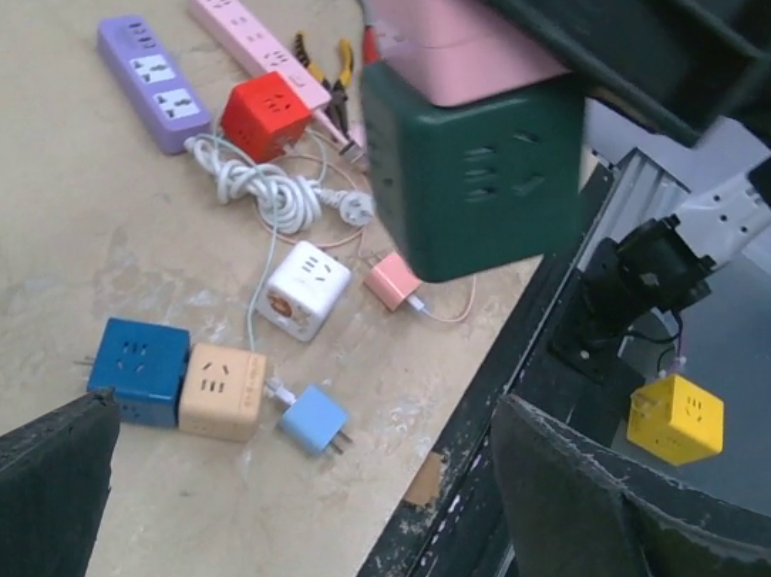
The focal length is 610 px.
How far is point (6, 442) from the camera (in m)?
0.10
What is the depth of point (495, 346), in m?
0.62
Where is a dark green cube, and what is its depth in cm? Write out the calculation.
Position in the image: (472, 162)
Edge pixels: (370, 171), (579, 179)
Span in pixels = sqrt((579 - 370)^2 + (179 - 171)^2) = 209 px
Physical span ≈ 6.1 cm
Depth = focal length * physical span / span in pixels = 610 * 6.1 / 209 = 17.8 cm
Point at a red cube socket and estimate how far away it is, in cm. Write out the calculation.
Position in the image: (268, 115)
Edge pixels: (232, 142), (292, 91)
Span in pixels = sqrt((292 - 232)^2 + (142 - 91)^2) = 79 px
Physical span ≈ 7.8 cm
Depth = focal length * physical span / span in pixels = 610 * 7.8 / 79 = 60.2 cm
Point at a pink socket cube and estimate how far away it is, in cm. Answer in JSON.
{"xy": [460, 53], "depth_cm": 14.9}
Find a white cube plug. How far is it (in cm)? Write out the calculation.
Position in the image: (309, 279)
Edge pixels: (279, 325), (326, 255)
Span in pixels = sqrt((326 - 279)^2 + (325 - 255)^2) = 84 px
Physical span ≈ 7.4 cm
Depth = focal length * physical span / span in pixels = 610 * 7.4 / 84 = 53.7 cm
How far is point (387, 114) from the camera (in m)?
0.17
